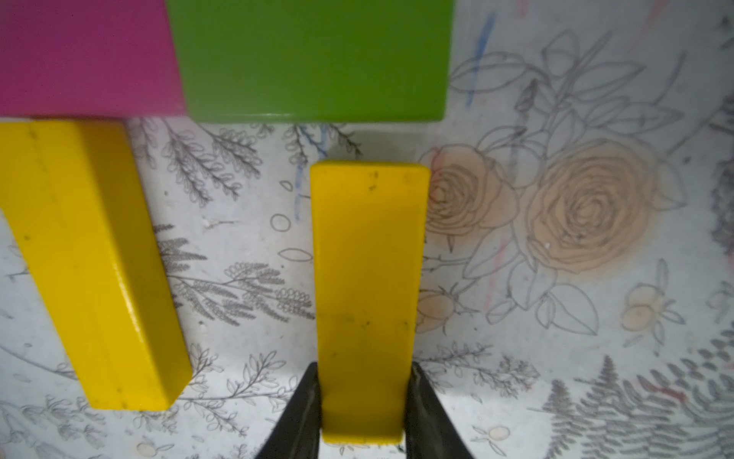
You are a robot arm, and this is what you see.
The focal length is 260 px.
how far from the long yellow block at (x=72, y=203) are the gripper tips right now
A. 6.6 cm
B. 10.2 cm
C. 15.7 cm
B
Would you say the pink block at (x=88, y=58) is less than 20 cm from the gripper's fingertips?
A. Yes
B. No
A
whats the distance gripper tips -> the green block at (x=276, y=59)
A. 9.6 cm
B. 4.5 cm
A
